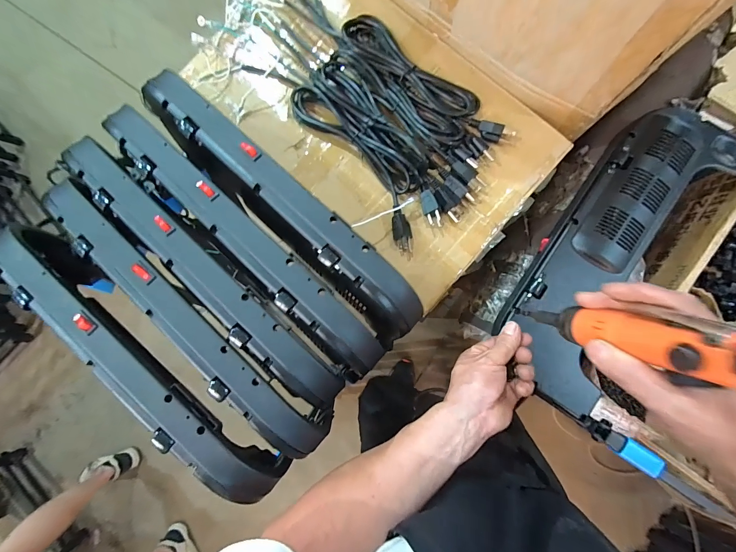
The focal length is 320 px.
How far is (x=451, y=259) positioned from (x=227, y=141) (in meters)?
0.330

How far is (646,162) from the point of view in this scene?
0.478m

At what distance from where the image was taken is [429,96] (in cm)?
48.5

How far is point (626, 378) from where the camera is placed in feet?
0.854

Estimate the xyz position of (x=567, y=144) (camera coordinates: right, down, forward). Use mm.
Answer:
(293, -193, 468)

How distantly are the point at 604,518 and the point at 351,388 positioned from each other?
1152mm

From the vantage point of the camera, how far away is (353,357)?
35.9cm

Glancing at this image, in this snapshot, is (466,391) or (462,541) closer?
(462,541)

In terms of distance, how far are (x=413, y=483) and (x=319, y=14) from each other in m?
0.683

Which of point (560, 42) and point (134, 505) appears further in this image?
point (134, 505)

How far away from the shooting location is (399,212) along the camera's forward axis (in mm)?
465

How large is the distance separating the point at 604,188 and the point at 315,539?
58.9 centimetres

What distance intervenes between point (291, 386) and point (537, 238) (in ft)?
1.474

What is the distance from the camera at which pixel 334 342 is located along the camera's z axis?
13.94 inches

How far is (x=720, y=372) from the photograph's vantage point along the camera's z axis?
8.25 inches

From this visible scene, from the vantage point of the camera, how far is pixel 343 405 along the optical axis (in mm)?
1352

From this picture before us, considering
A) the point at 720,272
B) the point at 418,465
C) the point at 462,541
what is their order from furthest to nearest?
the point at 720,272
the point at 418,465
the point at 462,541

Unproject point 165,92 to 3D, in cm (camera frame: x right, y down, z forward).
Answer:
(-24.5, -22.3, 38.6)

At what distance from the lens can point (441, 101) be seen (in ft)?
1.588

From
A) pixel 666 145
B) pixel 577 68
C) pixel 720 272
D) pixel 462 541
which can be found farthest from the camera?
pixel 720 272

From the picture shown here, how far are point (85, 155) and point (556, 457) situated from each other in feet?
5.820

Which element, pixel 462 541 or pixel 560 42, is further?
pixel 560 42

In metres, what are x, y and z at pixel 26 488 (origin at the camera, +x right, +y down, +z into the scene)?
(-1.517, 0.944, 1.417)
